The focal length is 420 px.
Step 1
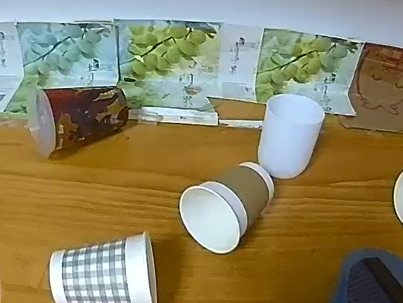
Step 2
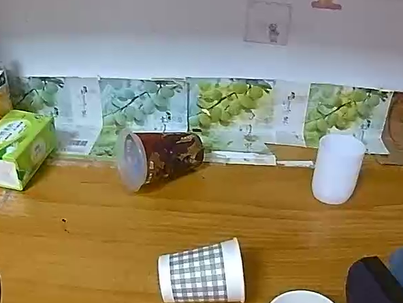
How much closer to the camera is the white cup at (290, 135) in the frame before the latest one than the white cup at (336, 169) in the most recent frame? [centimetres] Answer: 9.2 centimetres.
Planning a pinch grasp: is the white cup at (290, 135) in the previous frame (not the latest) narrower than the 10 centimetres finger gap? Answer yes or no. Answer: Yes.
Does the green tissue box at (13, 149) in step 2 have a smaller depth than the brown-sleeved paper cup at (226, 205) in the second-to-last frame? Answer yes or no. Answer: No.
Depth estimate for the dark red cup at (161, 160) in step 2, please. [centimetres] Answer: Around 58.3 centimetres.
